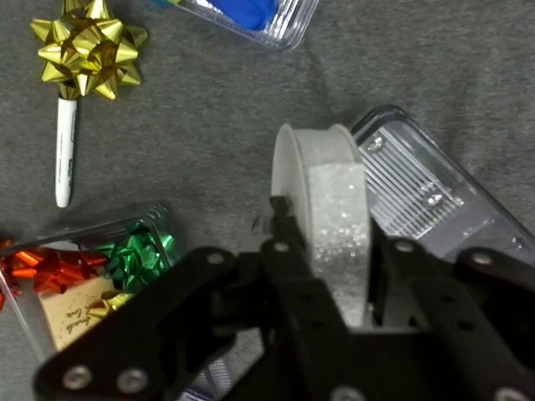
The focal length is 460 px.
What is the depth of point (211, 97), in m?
0.313
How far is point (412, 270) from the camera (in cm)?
11.6
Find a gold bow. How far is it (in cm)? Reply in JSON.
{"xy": [90, 52], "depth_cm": 28.7}
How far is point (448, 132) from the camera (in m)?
0.290
